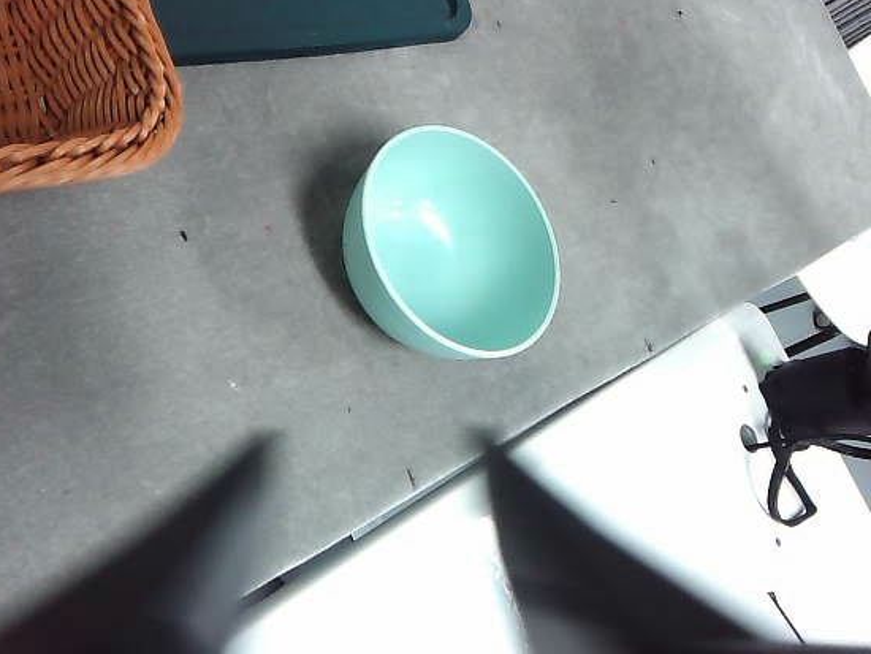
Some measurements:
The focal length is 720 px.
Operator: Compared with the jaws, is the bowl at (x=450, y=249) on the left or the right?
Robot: right
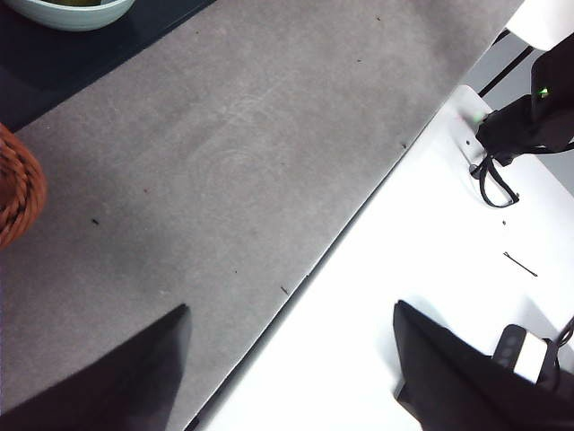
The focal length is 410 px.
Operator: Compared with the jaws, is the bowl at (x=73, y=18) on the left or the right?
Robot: left
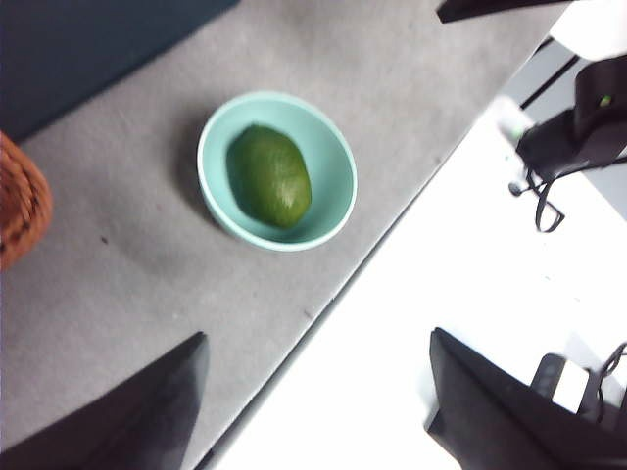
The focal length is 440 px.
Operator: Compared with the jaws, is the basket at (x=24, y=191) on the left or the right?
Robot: left
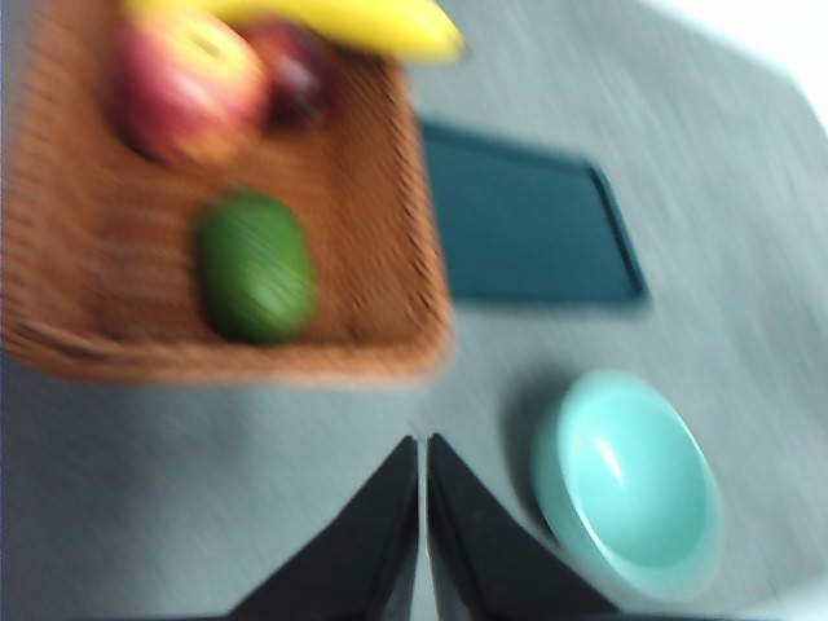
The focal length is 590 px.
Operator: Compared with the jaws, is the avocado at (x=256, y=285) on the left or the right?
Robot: left
